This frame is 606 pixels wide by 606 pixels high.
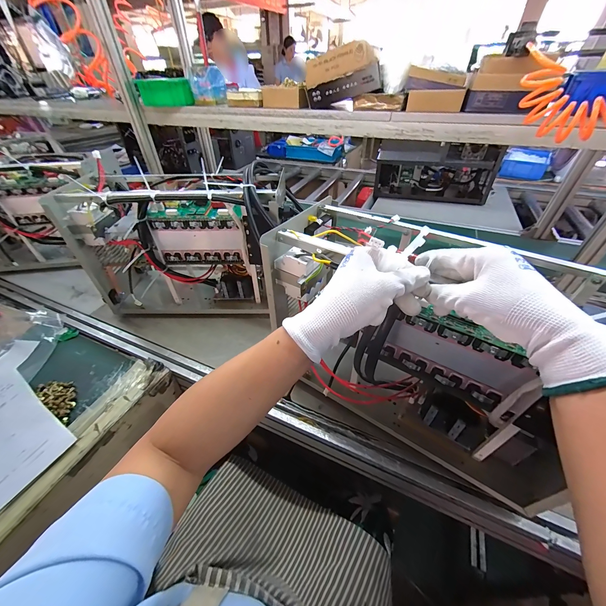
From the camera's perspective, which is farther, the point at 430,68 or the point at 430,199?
the point at 430,199

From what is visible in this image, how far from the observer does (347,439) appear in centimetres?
46.8

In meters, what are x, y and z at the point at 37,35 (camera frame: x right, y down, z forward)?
(-1.556, -1.571, 1.541)

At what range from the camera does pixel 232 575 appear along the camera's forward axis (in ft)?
0.816

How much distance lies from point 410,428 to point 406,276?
0.333 m

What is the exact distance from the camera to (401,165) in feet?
4.341

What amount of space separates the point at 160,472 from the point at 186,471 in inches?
0.88

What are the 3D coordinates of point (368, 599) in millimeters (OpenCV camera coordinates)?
(107, 487, 431)

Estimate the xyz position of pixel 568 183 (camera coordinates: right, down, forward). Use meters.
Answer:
(0.880, -0.395, 0.871)

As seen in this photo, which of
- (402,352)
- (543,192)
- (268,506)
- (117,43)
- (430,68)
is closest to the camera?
(402,352)

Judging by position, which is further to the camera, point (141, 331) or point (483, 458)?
point (141, 331)

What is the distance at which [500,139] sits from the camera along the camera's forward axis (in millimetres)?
646

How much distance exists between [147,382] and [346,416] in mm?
404

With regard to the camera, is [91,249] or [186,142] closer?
[91,249]

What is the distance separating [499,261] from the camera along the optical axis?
0.222 metres

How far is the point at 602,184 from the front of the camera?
140.8cm

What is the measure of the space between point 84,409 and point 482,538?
115.6 cm

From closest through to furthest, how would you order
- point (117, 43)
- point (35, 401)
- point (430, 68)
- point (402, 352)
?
point (402, 352) → point (35, 401) → point (430, 68) → point (117, 43)

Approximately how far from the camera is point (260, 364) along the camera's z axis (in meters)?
0.244

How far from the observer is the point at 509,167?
1.516m

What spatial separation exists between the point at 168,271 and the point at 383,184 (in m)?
1.177

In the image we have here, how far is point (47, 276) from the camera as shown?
2.902ft

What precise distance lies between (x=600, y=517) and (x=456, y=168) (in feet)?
4.728
